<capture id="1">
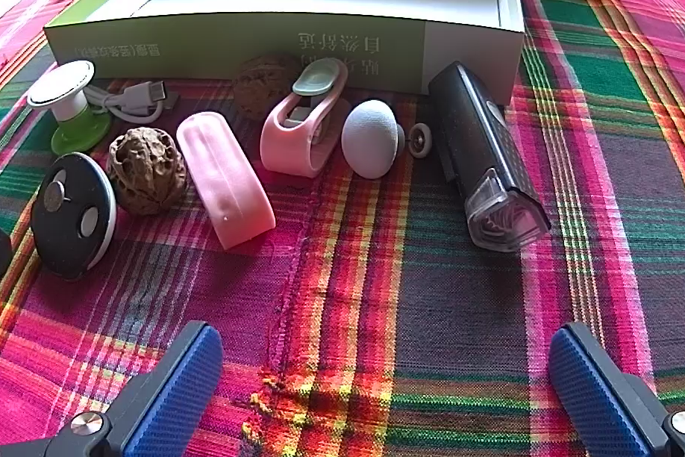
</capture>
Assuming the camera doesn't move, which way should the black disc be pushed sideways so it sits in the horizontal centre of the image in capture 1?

right

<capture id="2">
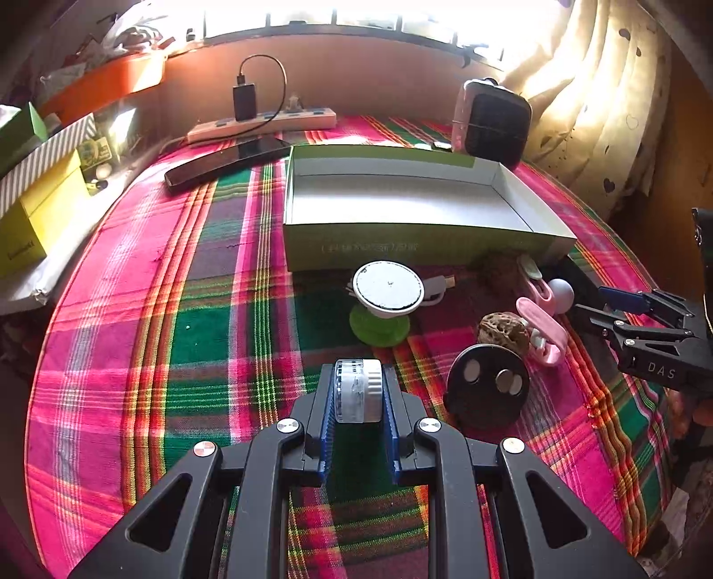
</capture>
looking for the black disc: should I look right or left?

right

